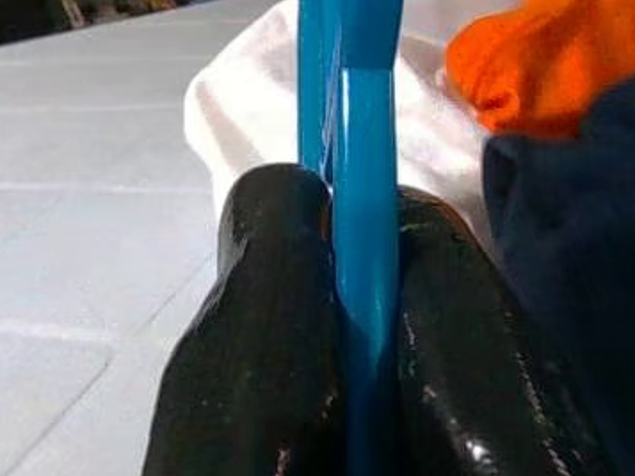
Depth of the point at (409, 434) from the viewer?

6.6 centimeters.

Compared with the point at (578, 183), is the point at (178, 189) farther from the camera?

Yes.

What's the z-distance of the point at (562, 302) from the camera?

16.4 centimeters.

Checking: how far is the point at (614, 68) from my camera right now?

26.5 centimeters.

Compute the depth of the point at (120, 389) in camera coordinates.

23.8 centimeters.

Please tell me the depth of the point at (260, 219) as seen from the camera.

7.9 centimeters.

